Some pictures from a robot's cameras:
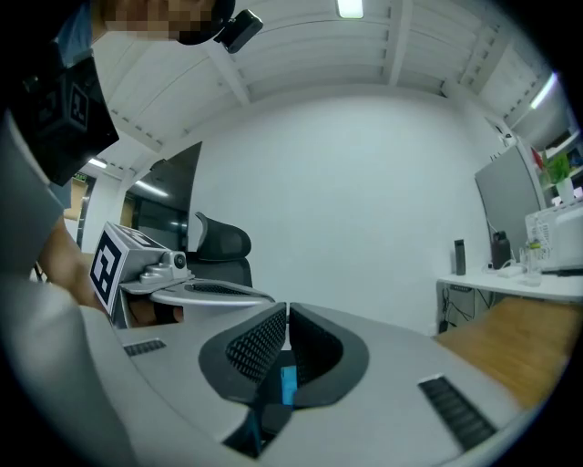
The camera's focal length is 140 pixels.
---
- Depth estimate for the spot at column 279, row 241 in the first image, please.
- About 845 mm
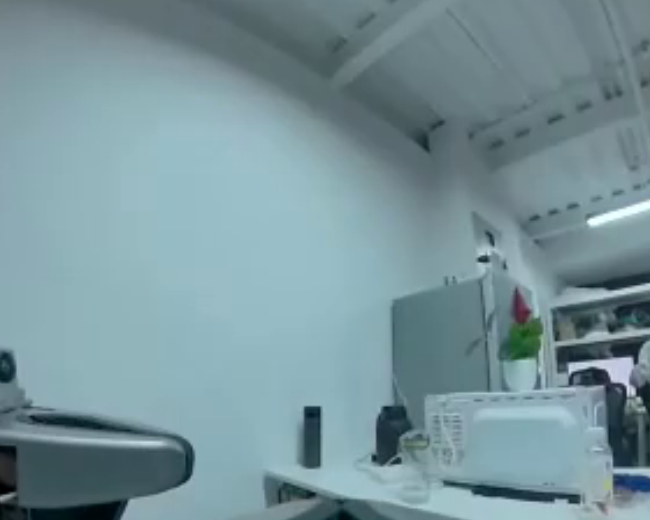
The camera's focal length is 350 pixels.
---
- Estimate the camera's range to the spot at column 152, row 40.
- About 1246 mm
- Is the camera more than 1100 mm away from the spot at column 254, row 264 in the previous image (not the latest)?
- No
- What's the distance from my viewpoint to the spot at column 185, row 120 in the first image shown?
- About 1313 mm
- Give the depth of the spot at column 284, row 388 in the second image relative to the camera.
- About 1194 mm
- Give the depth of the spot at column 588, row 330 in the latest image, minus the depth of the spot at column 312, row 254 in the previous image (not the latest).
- 2253 mm
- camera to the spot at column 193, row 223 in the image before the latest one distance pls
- About 1040 mm
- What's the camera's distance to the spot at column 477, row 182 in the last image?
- About 2301 mm
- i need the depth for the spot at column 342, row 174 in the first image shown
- About 816 mm
